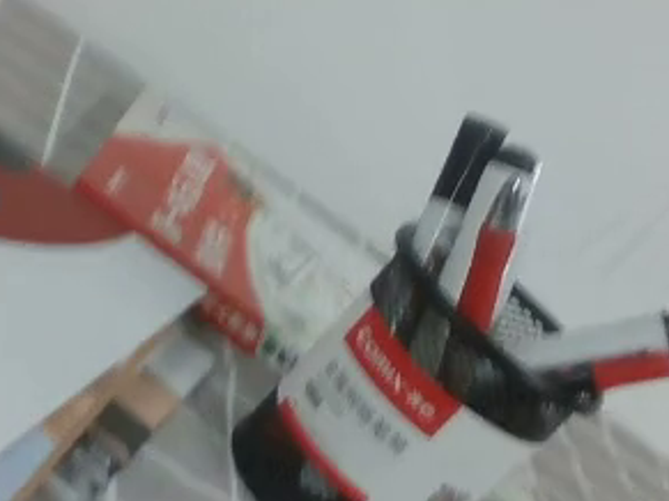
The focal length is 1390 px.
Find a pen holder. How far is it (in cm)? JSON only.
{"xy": [378, 442], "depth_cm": 43.8}
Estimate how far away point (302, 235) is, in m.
0.66
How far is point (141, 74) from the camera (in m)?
0.75
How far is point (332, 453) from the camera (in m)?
0.45
